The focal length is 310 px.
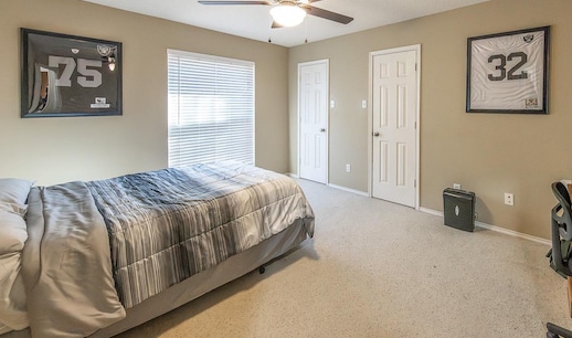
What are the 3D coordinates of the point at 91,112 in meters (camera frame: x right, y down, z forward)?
(-2.20, -0.65, 3.60)

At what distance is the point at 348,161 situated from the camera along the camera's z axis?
4.89 m

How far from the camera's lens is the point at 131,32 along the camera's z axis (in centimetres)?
381

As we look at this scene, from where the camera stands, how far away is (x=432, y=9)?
11.2 feet

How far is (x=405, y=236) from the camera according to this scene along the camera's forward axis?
322cm

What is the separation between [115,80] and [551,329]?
4.52 metres

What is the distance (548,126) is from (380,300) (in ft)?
8.00

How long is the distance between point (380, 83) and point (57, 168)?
410cm

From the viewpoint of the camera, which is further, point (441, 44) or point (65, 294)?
point (441, 44)

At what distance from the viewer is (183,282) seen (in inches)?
80.9

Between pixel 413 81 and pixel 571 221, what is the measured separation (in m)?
2.95

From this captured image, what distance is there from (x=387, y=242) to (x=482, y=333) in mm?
1300

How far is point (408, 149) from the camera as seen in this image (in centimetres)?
407

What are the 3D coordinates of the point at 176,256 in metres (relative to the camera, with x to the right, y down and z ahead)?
(-0.67, 0.54, 1.97)

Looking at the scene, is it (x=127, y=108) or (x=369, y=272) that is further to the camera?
(x=127, y=108)

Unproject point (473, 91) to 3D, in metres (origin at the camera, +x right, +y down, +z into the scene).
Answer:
(2.12, -0.88, 3.33)

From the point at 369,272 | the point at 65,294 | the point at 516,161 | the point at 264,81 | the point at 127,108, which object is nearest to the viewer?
the point at 65,294

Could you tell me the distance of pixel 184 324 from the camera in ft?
6.65

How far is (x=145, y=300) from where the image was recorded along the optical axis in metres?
1.89

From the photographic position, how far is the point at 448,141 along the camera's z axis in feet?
12.0

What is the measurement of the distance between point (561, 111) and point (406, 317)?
8.26ft

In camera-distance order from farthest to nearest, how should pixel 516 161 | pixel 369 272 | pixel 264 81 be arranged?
pixel 264 81 → pixel 516 161 → pixel 369 272

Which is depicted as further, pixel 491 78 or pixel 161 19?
pixel 161 19
